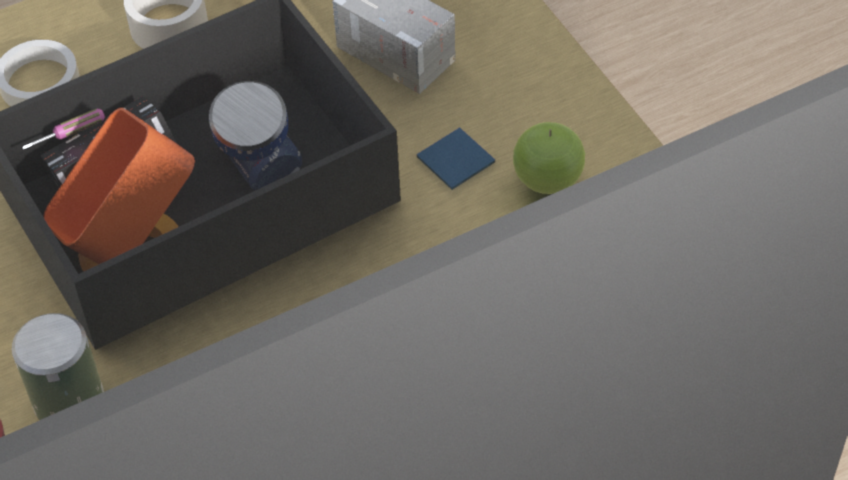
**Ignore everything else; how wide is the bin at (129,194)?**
0.15 metres

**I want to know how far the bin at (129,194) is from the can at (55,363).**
0.20 metres

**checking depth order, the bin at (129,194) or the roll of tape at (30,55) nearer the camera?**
the bin

